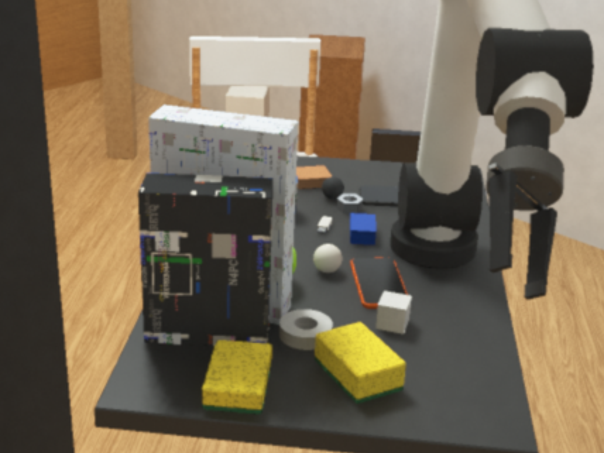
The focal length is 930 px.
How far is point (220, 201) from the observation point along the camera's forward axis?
3.690ft

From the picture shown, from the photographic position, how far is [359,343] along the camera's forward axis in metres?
1.163

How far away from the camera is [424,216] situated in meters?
1.413

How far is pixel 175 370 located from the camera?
3.813 ft

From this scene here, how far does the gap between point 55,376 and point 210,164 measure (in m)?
1.044

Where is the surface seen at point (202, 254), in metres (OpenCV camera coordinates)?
(-0.124, 0.035, 1.157)

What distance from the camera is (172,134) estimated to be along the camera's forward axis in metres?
1.190

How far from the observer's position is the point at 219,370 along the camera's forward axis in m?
1.115

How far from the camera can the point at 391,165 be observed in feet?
5.933

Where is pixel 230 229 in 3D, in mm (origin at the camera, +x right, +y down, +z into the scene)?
(-88, 4, 1141)

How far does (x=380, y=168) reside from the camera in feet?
5.883

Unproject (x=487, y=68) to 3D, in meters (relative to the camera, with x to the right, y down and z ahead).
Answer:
(0.219, -0.187, 1.114)

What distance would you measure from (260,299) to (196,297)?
81mm

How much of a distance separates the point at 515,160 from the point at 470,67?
30.6 cm

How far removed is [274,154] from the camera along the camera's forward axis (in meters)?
1.166

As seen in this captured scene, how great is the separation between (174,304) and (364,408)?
10.91 inches
